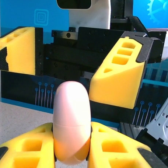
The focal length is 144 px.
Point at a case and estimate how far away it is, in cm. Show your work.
Location: (71, 128)
Edges: (52, 122), (90, 122)
Apparent size = 90 − 52 = 38 px
Physical size ≈ 1.9 cm
Depth = focal length × physical size / apparent size = 144 × 1.9 / 38 = 7.2 cm
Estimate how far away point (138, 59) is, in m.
0.093
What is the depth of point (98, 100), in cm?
8.9
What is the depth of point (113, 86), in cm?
8.8
